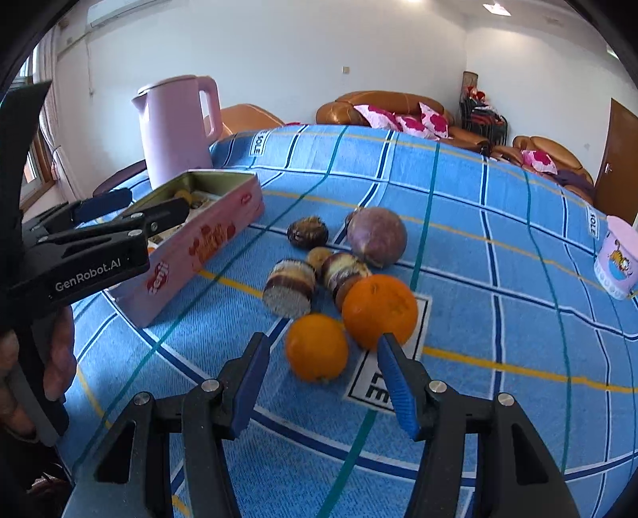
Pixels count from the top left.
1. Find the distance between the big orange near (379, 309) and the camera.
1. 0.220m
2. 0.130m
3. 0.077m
2
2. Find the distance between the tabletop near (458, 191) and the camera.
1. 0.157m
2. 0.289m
2
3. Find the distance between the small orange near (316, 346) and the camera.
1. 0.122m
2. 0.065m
1
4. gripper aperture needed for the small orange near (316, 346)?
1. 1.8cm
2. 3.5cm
2
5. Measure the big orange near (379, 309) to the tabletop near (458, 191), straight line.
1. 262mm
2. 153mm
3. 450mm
1
